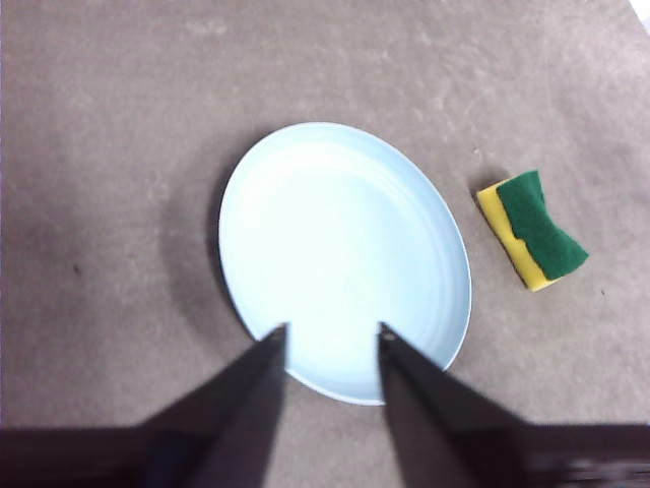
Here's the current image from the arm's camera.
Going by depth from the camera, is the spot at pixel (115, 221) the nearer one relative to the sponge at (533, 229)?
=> Yep
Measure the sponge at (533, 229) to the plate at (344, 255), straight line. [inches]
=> 6.9 inches
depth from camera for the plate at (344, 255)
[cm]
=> 33.8 centimeters
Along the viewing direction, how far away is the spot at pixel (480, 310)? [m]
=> 0.392 meters
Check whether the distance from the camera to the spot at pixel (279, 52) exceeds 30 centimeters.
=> Yep
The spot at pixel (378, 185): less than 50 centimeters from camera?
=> Yep
